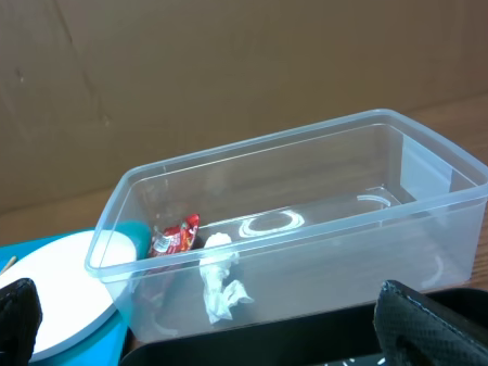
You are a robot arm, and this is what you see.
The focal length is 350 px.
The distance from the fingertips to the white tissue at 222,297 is 0.201m.
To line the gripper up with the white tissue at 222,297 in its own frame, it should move 0.013m to the right and 0.141m down.
